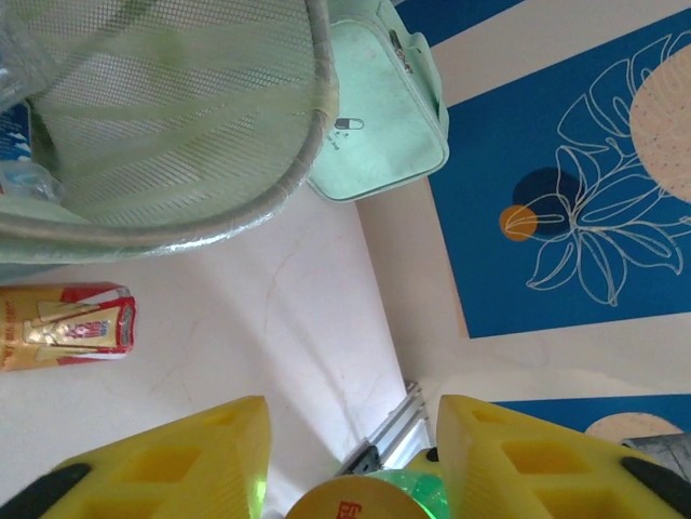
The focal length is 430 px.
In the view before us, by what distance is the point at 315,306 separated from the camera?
0.630m

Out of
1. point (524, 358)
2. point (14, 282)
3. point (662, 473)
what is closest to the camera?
point (662, 473)

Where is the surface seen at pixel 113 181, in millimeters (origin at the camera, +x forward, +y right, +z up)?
(298, -164, 55)

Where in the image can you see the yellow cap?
(351,503)

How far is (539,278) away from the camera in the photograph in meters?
0.713

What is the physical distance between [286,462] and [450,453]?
49.5cm

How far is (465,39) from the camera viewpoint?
713 millimetres

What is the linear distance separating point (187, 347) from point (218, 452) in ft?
1.322

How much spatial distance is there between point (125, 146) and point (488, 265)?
2.021 feet

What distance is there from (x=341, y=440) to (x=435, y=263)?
360 millimetres

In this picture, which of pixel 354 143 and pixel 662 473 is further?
pixel 354 143

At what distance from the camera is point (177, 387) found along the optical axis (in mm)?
420

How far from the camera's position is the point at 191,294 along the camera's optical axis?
45.6cm

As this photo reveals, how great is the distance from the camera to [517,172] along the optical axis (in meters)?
0.705

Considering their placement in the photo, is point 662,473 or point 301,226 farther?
point 301,226

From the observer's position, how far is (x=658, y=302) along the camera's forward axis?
63.4 centimetres

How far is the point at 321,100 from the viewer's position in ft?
0.696

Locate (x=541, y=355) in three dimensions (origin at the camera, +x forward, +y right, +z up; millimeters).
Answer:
(729, 337, -166)
